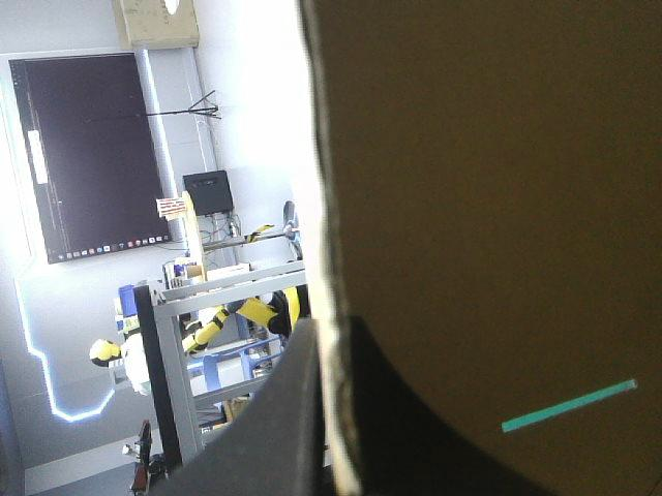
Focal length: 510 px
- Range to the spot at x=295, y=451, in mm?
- In camera coordinates, the spot at x=295, y=451 has a depth of 68 millimeters.
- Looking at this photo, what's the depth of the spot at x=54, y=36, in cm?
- The spot at x=54, y=36 has a depth from the camera of 548.1 centimeters.
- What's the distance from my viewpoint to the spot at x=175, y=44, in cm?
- In camera coordinates, the spot at x=175, y=44 has a depth of 605.0 centimeters.
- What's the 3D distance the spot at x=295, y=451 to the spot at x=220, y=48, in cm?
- The straight-line distance between the spot at x=295, y=451 and the spot at x=220, y=48 is 601.6 centimeters.
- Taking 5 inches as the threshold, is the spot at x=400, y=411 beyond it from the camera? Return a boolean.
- false
